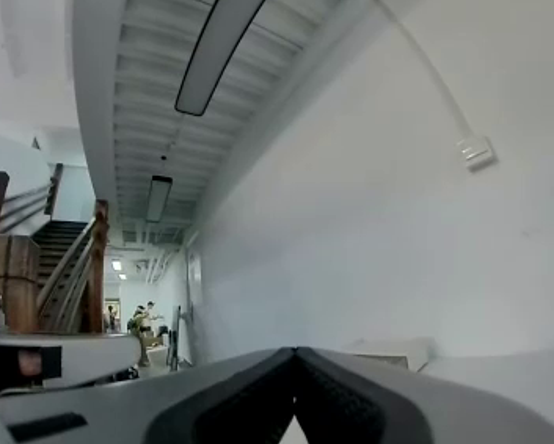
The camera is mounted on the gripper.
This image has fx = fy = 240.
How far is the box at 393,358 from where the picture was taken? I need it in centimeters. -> 57.2 centimeters
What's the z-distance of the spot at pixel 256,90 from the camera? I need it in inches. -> 72.2 inches
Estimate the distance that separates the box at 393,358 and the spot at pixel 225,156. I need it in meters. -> 2.545 meters
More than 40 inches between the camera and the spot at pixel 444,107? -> no
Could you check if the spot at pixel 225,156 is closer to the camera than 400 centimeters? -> yes
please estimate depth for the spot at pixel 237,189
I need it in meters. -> 2.173 meters
